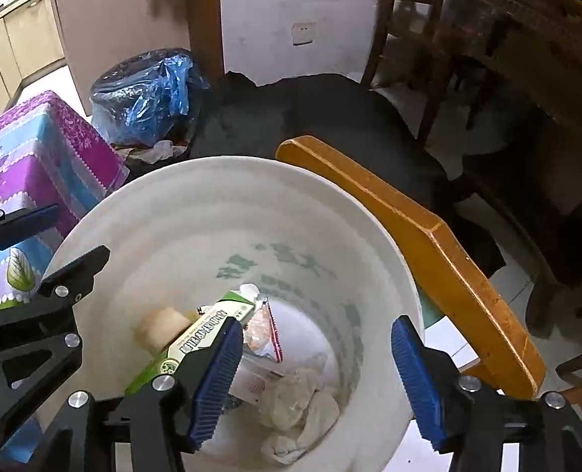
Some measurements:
1. Is it the case that the white plastic bucket at (x=167, y=221) is closer to the camera than the spot at pixel (x=577, y=179)? (yes/no)
yes
2. Tell me the distance from the camera to the blue plastic bag at (x=143, y=92). [cm] Leave out the unit.
77.6
3. What depth would a depth sensor at the camera report for the orange sponge at (x=159, y=325)? [cm] Leave out the unit.
28.8
4. Could you estimate how far the spot at pixel (x=213, y=75) is from the camera? [cm] Leave out the unit.
100.5
5. Who's closer to the camera, the spot at pixel (x=326, y=71) or the spot at pixel (x=95, y=62)?
spot at pixel (x=95, y=62)
6. At what distance from the camera does the spot at pixel (x=309, y=436) appear? [cm] Leave out the unit.
26.1
7. Calculate the distance from the white plastic bucket at (x=167, y=221) to the blue plastic bag at (x=143, y=92). [cm] Leave out the unit.
74.7
8. How far away does the spot at pixel (x=502, y=100) sit from the point where this was shot? [cm] Leave out the unit.
99.6
